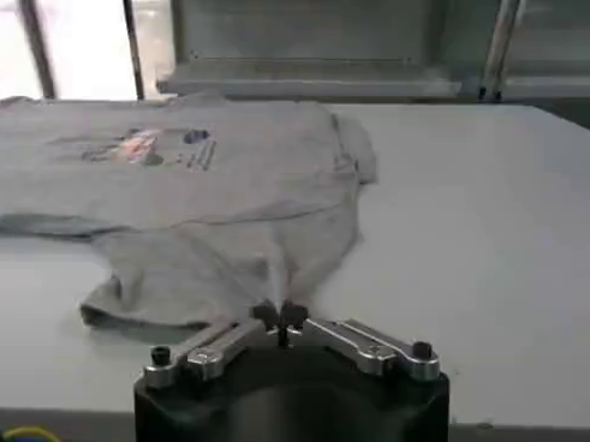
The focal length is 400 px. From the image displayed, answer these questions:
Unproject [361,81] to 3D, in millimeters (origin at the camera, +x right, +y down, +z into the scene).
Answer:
(195, -417, 1208)

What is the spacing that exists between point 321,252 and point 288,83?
99.3 centimetres

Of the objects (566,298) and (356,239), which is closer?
(566,298)

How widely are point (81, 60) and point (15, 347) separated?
1.889 meters

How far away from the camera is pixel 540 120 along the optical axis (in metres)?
0.619

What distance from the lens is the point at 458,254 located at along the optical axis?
290 mm

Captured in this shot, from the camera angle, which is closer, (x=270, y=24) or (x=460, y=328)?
(x=460, y=328)

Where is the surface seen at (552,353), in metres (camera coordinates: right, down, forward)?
(0.132, 0.068, 0.211)

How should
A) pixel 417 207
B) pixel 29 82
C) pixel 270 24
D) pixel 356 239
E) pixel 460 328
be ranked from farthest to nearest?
pixel 29 82 > pixel 270 24 > pixel 417 207 > pixel 356 239 > pixel 460 328

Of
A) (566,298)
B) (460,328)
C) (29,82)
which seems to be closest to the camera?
(460,328)

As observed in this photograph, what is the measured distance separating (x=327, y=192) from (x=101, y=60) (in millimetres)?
1745

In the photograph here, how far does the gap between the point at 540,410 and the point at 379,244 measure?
0.143 m

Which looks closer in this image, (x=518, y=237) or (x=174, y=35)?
(x=518, y=237)

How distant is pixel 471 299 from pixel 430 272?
0.103 ft

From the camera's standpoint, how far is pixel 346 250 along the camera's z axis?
29.0cm

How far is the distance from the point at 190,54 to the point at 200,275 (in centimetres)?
145.2

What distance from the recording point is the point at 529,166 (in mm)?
449

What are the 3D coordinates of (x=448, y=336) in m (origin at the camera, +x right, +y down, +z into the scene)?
(0.083, 0.063, 0.219)

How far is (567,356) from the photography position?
21.0 centimetres

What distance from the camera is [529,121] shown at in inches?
24.07

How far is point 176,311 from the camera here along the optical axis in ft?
0.723

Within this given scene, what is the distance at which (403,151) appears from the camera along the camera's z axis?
0.481 m

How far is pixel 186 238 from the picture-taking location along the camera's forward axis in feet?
0.933
